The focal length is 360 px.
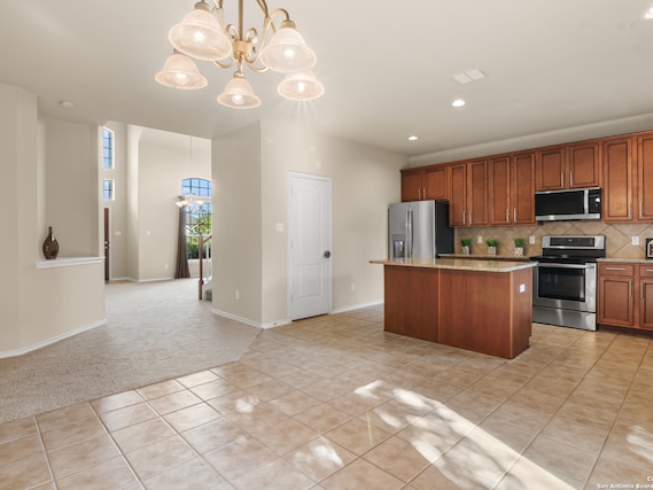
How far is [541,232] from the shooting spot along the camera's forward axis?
18.2 feet

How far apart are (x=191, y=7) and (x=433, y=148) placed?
4.95 metres

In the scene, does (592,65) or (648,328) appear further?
(648,328)

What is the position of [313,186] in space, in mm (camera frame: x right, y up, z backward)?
(-191, 884, -5388)

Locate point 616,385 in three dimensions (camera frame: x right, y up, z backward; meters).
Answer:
(2.37, -1.14, -2.90)

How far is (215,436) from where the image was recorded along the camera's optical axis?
7.19ft

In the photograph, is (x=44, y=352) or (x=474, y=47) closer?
(x=474, y=47)

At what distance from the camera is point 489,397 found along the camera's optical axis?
2.69 m

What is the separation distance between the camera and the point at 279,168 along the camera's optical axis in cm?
492

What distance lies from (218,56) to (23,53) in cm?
246

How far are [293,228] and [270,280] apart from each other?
821mm

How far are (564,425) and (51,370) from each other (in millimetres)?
4212

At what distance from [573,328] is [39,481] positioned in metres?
5.58

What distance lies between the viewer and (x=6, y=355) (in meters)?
3.69

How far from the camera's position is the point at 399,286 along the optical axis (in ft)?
14.5

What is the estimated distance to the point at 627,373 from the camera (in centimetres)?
315

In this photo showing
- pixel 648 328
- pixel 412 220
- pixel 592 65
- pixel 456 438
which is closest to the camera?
pixel 456 438

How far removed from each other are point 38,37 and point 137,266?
7904 millimetres

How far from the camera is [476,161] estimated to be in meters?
5.88

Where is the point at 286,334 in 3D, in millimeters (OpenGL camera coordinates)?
(-507, -1128, -4499)

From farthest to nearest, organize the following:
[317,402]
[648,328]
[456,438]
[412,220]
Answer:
[412,220] > [648,328] > [317,402] > [456,438]

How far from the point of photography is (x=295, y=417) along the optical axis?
2.42 metres

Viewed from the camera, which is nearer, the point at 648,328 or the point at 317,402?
the point at 317,402
